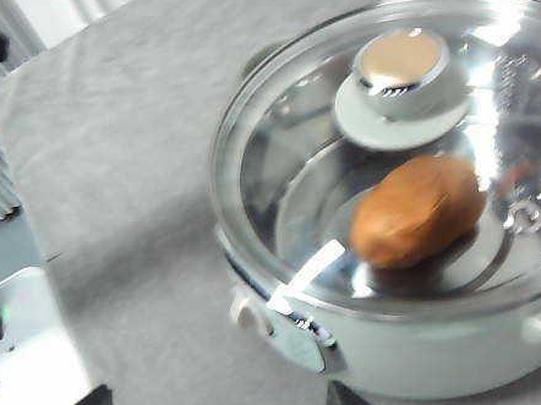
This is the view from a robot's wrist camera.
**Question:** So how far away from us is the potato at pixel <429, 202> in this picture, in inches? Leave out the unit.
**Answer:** 13.3

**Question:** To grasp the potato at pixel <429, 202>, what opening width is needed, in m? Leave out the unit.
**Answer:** 0.059

